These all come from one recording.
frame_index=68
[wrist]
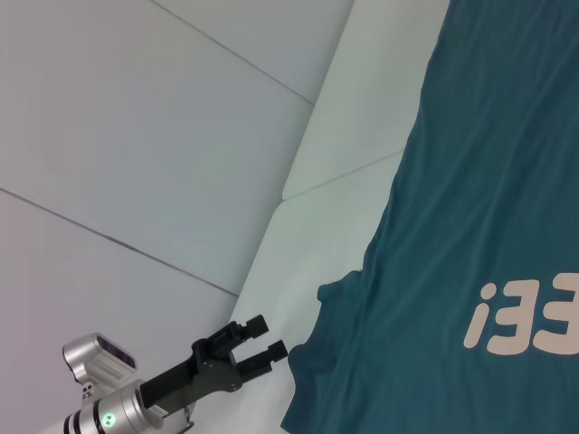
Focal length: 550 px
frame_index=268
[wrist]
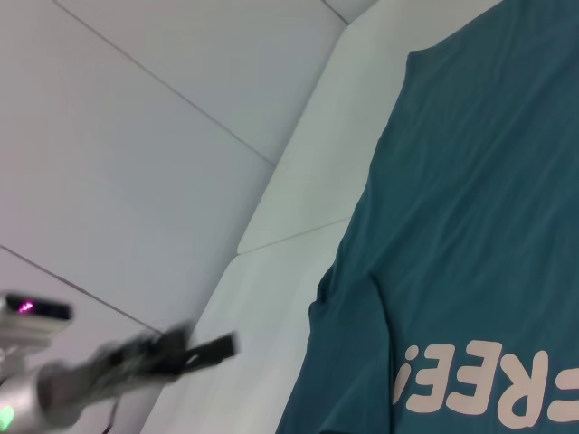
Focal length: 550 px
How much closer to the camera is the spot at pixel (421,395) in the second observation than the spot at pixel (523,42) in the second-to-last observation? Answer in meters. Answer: 0.107
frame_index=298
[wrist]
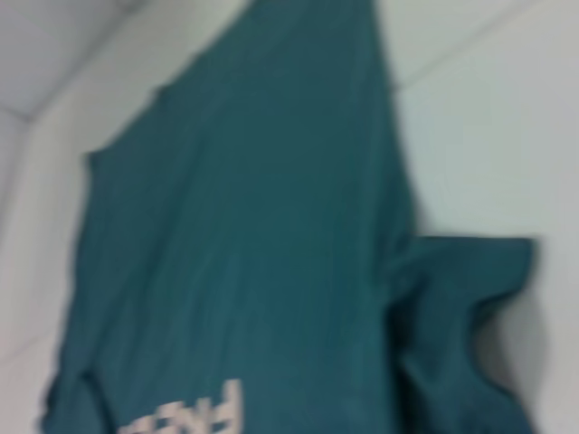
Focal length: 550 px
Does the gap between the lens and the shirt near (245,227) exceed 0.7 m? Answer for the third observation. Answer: no
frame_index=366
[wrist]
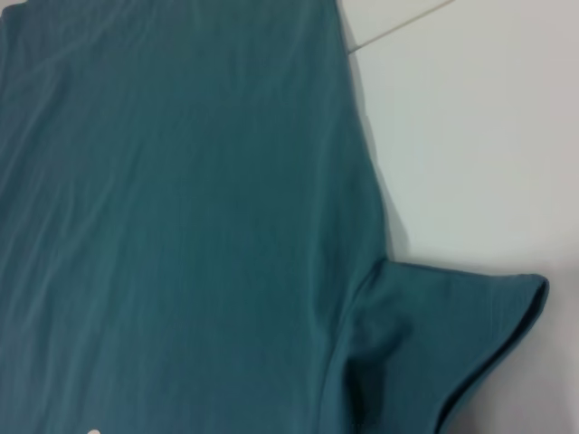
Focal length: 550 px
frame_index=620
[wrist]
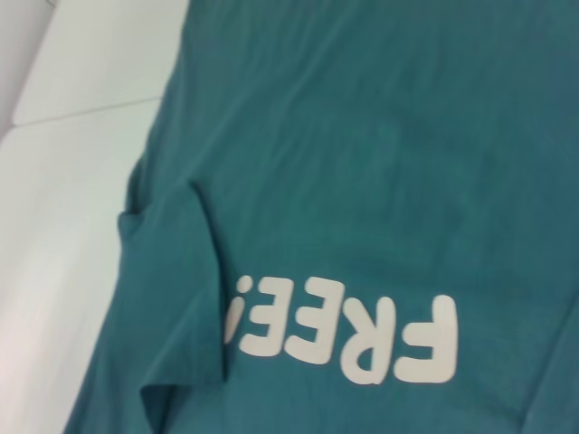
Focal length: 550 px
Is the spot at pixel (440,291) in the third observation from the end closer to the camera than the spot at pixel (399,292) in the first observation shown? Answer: yes
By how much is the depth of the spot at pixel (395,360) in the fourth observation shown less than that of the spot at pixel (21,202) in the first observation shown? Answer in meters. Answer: 0.568
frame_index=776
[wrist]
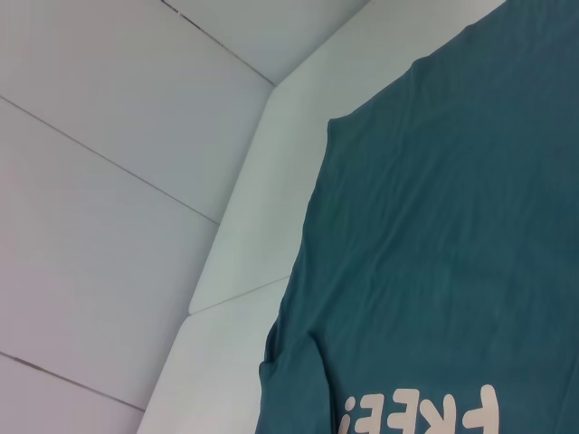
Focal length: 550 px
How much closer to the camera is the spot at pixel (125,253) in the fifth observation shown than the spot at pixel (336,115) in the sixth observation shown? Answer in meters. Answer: 0.411
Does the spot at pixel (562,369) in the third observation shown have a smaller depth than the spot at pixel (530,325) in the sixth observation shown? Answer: yes
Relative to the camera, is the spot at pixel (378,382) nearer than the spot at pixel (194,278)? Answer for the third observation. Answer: yes
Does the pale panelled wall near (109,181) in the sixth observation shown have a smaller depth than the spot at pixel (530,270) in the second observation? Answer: no
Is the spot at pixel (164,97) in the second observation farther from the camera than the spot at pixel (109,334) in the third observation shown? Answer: yes
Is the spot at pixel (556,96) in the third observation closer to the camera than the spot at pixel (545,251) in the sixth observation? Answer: yes
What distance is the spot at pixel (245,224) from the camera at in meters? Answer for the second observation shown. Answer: 1.022
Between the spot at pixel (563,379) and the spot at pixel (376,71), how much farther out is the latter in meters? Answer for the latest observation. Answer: 0.502
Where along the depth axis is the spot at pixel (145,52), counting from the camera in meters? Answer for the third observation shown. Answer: 0.885
